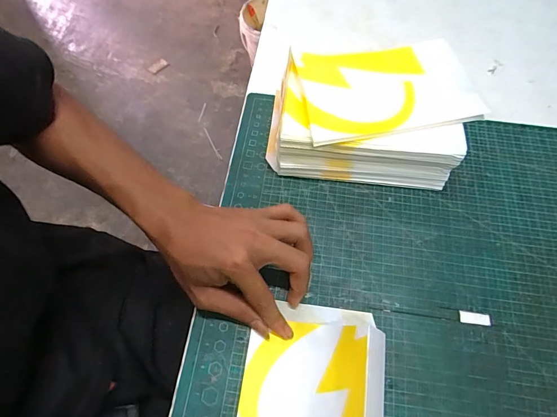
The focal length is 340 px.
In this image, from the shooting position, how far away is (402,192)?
0.38 meters

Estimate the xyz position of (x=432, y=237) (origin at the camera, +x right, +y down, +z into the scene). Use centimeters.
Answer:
(15.9, 3.0, 35.6)

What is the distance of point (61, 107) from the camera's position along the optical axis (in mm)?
342

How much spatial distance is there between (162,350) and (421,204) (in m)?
0.34

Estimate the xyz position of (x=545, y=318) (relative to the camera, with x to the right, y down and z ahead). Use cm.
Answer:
(25.0, 10.3, 32.2)

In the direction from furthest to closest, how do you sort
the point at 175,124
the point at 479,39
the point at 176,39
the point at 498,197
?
the point at 176,39 → the point at 175,124 → the point at 479,39 → the point at 498,197

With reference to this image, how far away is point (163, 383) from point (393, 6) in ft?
1.98

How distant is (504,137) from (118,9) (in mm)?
1984

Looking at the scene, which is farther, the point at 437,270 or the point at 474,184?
the point at 474,184

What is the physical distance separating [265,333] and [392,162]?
20.9 cm

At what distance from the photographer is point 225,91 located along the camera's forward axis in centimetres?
138.3

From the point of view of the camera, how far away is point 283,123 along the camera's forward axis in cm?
33.9

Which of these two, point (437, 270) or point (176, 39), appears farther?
point (176, 39)

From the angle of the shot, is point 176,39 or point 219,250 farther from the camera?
point 176,39

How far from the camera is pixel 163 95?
1420 mm

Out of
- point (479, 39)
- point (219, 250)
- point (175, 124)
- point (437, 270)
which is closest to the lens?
point (219, 250)

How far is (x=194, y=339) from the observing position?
31.1cm

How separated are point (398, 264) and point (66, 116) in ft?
1.18

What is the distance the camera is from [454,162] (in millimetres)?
334

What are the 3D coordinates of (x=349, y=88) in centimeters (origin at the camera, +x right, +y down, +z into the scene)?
(7.6, -12.8, 36.6)

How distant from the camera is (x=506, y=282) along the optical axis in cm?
33.6

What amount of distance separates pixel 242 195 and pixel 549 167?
351 mm

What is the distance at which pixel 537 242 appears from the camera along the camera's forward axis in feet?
1.16
